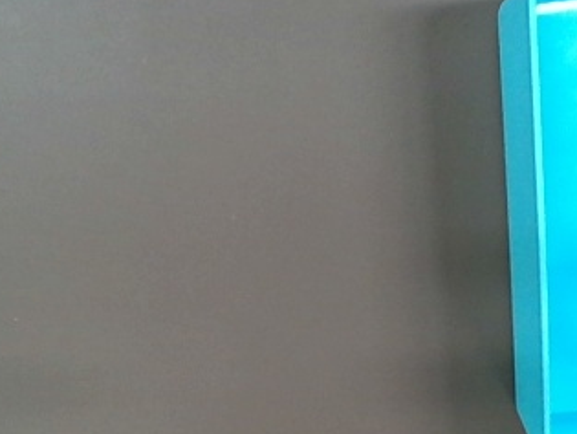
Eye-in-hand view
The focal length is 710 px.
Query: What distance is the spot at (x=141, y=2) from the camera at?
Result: approximately 49 centimetres
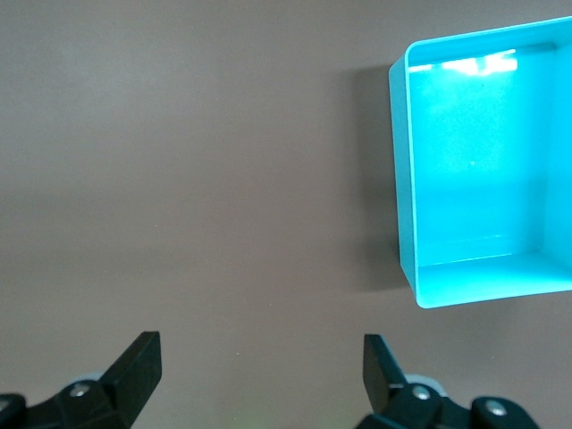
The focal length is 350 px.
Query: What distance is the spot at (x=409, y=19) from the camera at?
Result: approximately 45 centimetres
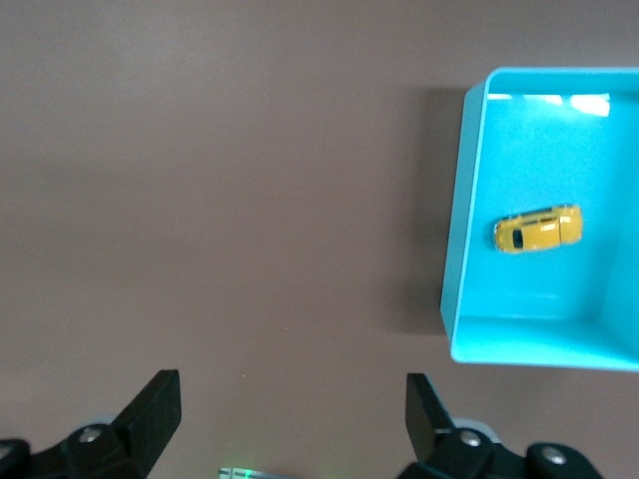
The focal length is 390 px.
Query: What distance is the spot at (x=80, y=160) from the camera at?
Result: approximately 51 centimetres
